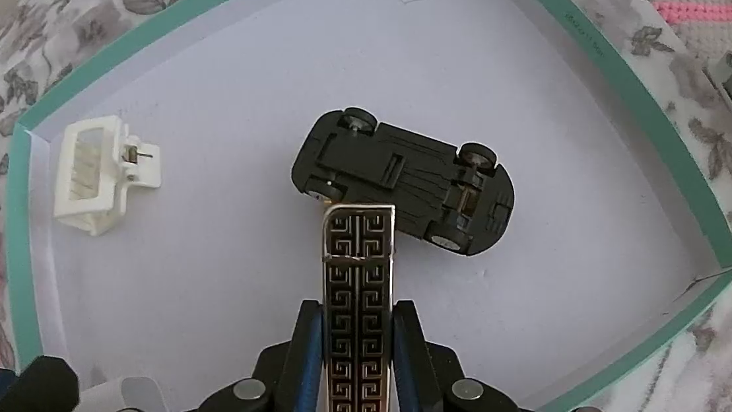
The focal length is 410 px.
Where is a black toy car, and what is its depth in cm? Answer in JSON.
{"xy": [453, 201], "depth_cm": 12.3}
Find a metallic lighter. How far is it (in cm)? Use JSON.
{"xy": [358, 234], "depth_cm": 11.4}
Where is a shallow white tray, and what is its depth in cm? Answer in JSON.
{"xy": [412, 16], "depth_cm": 18.1}
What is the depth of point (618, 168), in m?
0.141
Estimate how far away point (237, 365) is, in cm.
14.3
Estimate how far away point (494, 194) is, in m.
0.123
